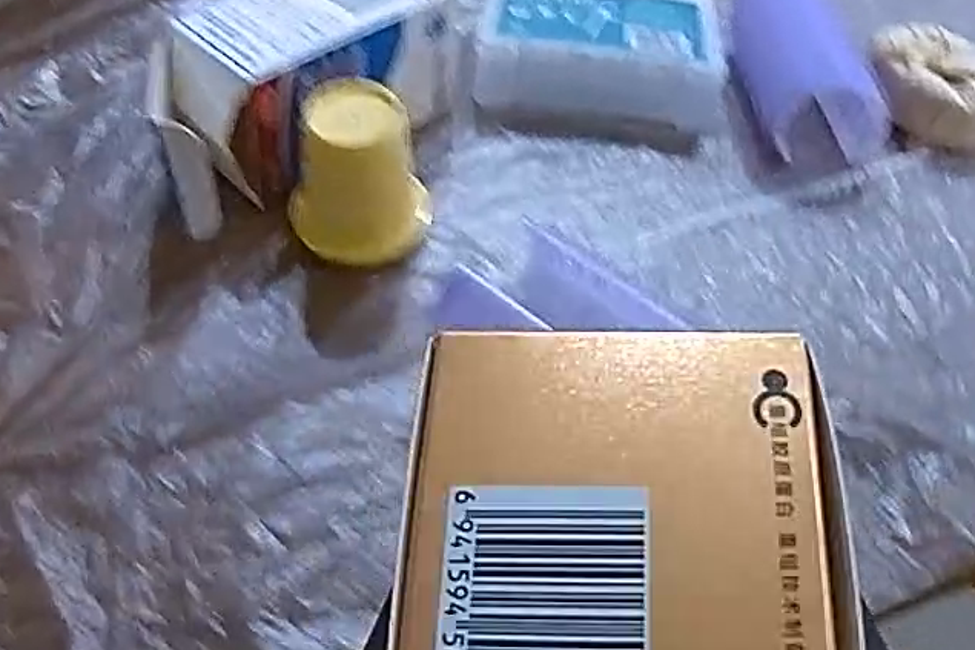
Prompt: Horizontally speaking, is the yellow cup between the barcode and the right edge of the image?
Response: no

Prompt: If your gaze crosses the photo side to side and lands on the barcode earlier than the yellow cup, which edge is it heading toward, left or right?
Response: left

Prompt: If the camera may only move in a straight line, which of the yellow cup or the barcode is the longer trip to bump?
Response: the yellow cup

Prompt: Switching sharp focus from the yellow cup to the barcode, should the focus distance move nearer or farther?
Response: nearer

